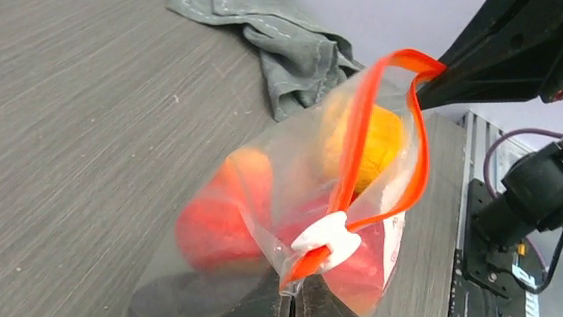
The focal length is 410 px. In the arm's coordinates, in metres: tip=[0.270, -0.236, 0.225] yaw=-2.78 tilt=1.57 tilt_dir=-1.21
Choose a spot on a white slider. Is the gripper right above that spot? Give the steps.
White slider: at (326, 240)
Spot straight below the gripper: (291, 263)
Error right in the picture ≈ 0.004 m
Error up in the picture ≈ -0.004 m
Picture right, in the arm's axes = (cos(yaw), sin(yaw)) = (cos(-2.78), sin(-2.78)) = (-0.935, -0.354)
Picture up, in the arm's axes = (-sin(yaw), cos(yaw)) = (0.354, -0.935)
Move = error right · picture right + error up · picture up = 0.004 · (-0.935, -0.354) + (-0.004) · (0.354, -0.935) = (-0.005, 0.002) m
Goal = tip + move = (0.270, -0.236) + (-0.005, 0.002) = (0.265, -0.234) m
Length of the move = √((-0.005)² + 0.002²) = 0.005 m
Lined up (within 0.02 m)? 0.005 < 0.02, so yes
